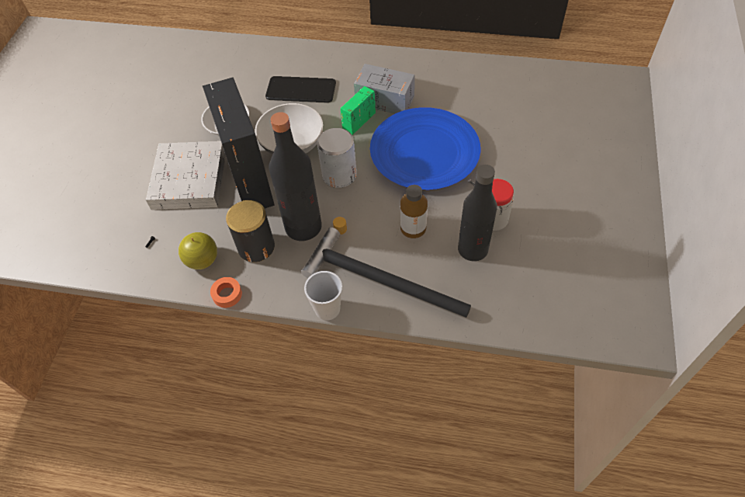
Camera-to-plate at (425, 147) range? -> 1.40m or so.
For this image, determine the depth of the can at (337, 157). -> It's roughly 1.27m from the lens.
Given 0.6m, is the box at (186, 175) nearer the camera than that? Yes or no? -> no
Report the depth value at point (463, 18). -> 2.79m.
